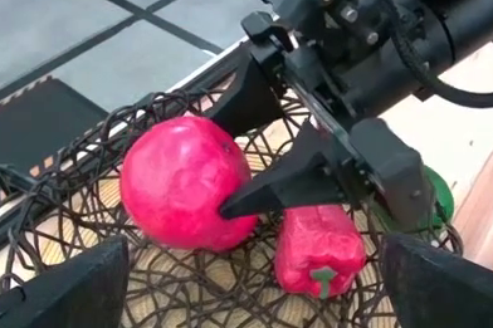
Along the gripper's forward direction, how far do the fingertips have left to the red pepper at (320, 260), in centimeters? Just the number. 17.3
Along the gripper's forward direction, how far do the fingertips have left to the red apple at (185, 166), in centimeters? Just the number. 12.8
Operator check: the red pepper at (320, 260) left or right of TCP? right
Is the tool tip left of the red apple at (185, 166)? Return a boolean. false
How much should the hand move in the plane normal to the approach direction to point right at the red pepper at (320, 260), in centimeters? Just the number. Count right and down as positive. [6.7, 10.6]
